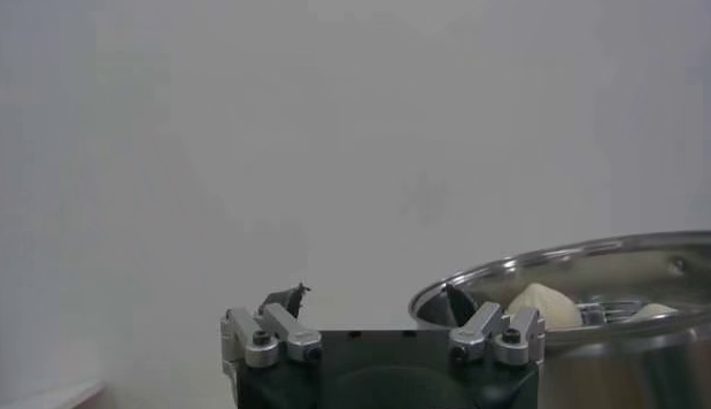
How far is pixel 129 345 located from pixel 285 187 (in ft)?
1.231

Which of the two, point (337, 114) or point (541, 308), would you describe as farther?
point (337, 114)

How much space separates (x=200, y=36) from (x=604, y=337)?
2.224 feet

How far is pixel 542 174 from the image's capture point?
63.7cm

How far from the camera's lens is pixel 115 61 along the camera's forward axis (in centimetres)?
62.3

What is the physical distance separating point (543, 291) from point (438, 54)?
0.422 meters

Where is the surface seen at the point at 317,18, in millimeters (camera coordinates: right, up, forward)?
(-64, 311, 633)

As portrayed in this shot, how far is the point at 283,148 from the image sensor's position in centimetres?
63.4

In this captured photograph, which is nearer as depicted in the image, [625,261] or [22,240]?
[625,261]

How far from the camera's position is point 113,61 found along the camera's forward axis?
24.52 inches

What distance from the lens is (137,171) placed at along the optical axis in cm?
62.8

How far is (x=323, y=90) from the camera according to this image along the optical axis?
0.634m

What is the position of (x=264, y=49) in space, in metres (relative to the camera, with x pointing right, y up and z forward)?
(-0.152, 0.258, 0.631)

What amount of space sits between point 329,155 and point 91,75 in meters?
0.416

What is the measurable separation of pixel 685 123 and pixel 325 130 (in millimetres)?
612

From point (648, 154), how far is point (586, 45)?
0.214 metres

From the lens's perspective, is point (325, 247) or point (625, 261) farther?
point (325, 247)

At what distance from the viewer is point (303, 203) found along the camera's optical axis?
2.087ft

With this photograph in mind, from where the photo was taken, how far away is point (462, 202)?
25.11 inches

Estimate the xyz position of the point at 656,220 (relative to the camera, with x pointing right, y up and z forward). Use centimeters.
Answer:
(51.4, -2.6, 63.9)

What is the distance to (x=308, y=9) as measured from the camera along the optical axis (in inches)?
24.93
